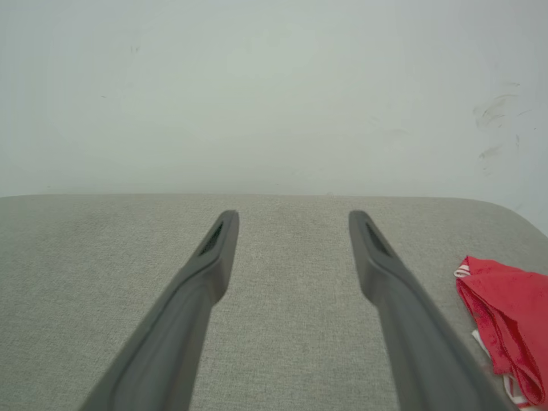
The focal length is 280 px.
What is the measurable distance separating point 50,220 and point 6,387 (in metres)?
0.32

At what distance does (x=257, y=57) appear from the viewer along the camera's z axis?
0.55 metres

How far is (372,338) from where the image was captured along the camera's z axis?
25.2 cm

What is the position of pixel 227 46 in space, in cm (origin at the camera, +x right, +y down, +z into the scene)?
(-9.2, -31.6, 55.1)

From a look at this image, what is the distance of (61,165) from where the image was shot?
2.460 feet

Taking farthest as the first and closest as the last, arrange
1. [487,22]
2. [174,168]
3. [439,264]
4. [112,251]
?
[174,168] > [487,22] > [112,251] > [439,264]

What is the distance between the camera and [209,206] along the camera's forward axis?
48.2cm

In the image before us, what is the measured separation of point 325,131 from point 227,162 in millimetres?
244

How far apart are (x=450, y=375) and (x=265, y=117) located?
0.60 meters

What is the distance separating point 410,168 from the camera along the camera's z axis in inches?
24.38

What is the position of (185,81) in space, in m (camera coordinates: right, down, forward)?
(-0.189, -0.264, 0.597)

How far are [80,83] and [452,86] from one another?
796 millimetres

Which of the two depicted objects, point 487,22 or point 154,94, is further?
point 154,94

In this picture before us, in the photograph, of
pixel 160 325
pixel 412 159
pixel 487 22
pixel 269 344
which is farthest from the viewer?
pixel 412 159

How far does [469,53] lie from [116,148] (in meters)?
0.80

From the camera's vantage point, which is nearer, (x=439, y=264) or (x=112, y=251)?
(x=439, y=264)

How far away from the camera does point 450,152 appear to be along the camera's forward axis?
1.927ft

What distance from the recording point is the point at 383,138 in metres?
0.60

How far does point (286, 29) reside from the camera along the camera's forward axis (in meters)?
0.52

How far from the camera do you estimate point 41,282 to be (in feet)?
1.13

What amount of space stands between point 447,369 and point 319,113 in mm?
585

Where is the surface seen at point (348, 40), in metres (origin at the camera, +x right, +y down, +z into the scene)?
(0.141, -0.314, 0.515)

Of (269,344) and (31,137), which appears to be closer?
(269,344)
